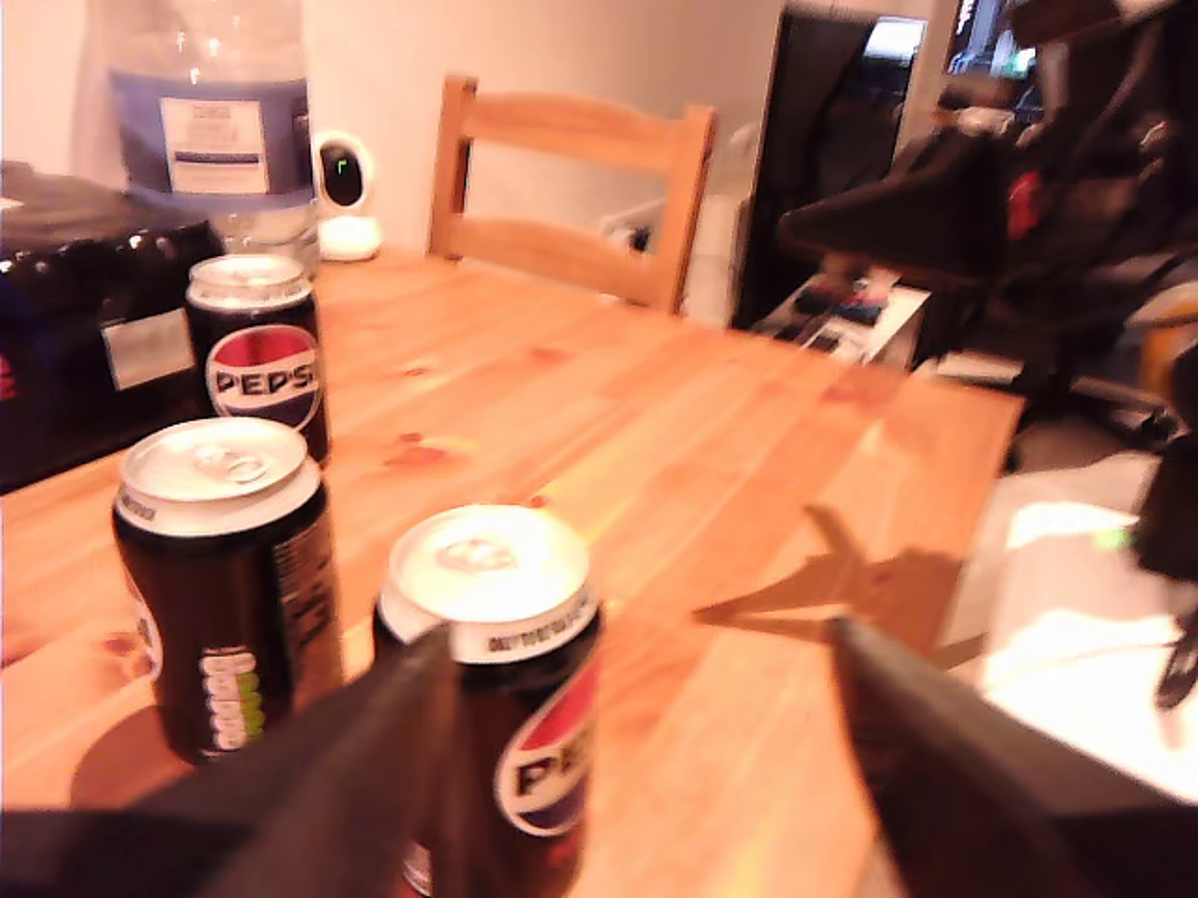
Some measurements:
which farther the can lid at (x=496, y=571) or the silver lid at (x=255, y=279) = The silver lid
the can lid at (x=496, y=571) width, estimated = 5.3 cm
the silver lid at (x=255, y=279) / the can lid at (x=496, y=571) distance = 28.6 cm
